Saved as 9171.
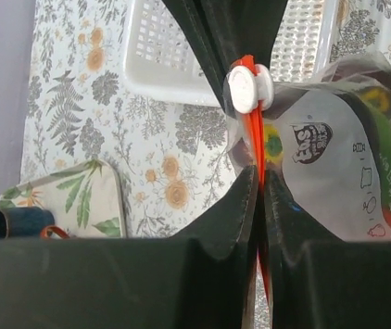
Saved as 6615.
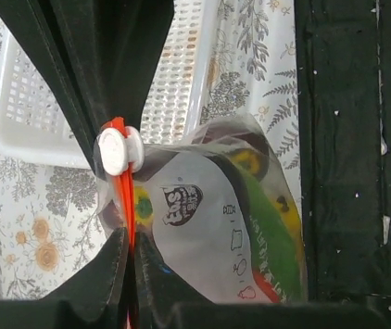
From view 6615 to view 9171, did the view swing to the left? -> Yes
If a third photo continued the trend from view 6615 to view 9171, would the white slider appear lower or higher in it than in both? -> Higher
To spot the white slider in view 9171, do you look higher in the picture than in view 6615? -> Yes
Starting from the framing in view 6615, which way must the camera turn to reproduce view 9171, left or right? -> Left
